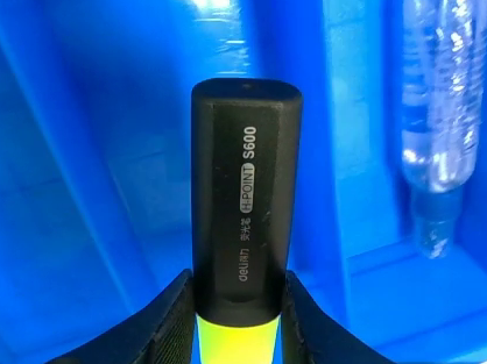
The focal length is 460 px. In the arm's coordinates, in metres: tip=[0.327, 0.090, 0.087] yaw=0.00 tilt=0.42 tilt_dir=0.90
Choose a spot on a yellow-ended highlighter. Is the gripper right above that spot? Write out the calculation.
Yellow-ended highlighter: pixel (246, 118)
Going straight down, the gripper lands at: (238, 279)
Error right in the image ≈ 0.000 m
Error up in the image ≈ 0.059 m
Image right, in the arm's axes = (cos(yaw), sin(yaw)) = (cos(0.00), sin(0.00)) = (1.000, 0.000)
Image up, in the arm's axes = (-sin(yaw), cos(yaw)) = (0.000, 1.000)
Move = error right × image right + error up × image up = 0.000 × (1.000, 0.000) + 0.059 × (0.000, 1.000) = (0.000, 0.059) m
New position = tip + move = (0.327, 0.090) + (0.000, 0.059) = (0.327, 0.149) m
Distance to move = √(0.000² + 0.059²) = 0.059 m
Lined up (within 0.02 m)? 0.059 ≥ 0.02, so no
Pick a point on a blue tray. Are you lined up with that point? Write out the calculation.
Blue tray: pixel (43, 64)
Going straight down, the gripper lands at: (238, 279)
Error right in the image ≈ -0.051 m
Error up in the image ≈ 0.062 m
Image right, in the arm's axes = (cos(yaw), sin(yaw)) = (cos(0.00), sin(0.00)) = (1.000, 0.000)
Image up, in the arm's axes = (-sin(yaw), cos(yaw)) = (0.000, 1.000)
Move = error right × image right + error up × image up = -0.051 × (1.000, 0.000) + 0.062 × (0.000, 1.000) = (-0.051, 0.062) m
New position = tip + move = (0.327, 0.090) + (-0.051, 0.062) = (0.276, 0.152) m
Distance to move = √((-0.051)² + 0.062²) = 0.080 m
Lined up (within 0.02 m)? 0.080 ≥ 0.02, so no
